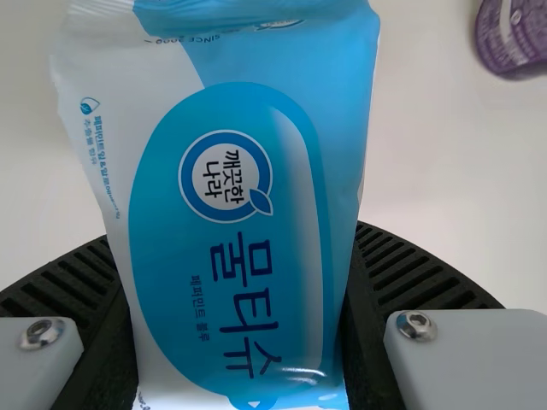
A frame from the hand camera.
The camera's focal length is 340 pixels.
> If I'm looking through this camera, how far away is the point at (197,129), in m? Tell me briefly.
The point at (197,129) lies at roughly 0.067m from the camera.
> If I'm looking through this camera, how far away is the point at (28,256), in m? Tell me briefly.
The point at (28,256) lies at roughly 0.183m from the camera.
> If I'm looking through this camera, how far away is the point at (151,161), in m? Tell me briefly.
The point at (151,161) lies at roughly 0.069m from the camera.
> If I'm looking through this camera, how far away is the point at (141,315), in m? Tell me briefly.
The point at (141,315) lies at roughly 0.076m from the camera.
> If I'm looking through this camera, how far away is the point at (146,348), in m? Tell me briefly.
The point at (146,348) lies at roughly 0.079m from the camera.
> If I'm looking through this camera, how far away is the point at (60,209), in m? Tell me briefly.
The point at (60,209) lies at roughly 0.182m from the camera.
